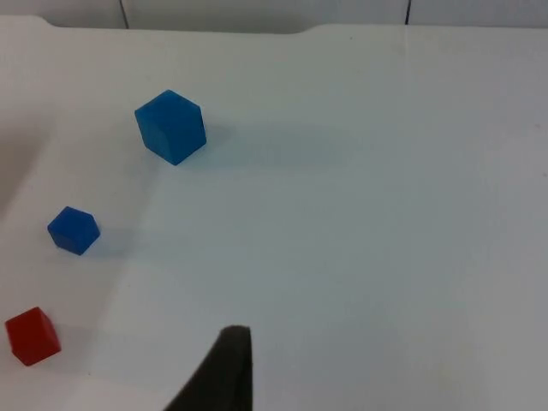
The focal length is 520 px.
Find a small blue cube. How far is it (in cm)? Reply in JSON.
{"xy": [74, 229], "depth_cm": 47.4}
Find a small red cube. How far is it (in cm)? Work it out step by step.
Pixel: (33, 336)
Edges: (21, 314), (43, 360)
Apparent span = sqrt((43 - 21)^2 + (360 - 314)^2) = 51 px
Actual span ≈ 4.0 cm
Depth = focal length * actual span / apparent span = 520 * 4.0 / 51 = 40.8 cm
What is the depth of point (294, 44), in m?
0.70
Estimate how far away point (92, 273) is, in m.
0.47
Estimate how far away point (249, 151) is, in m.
0.57
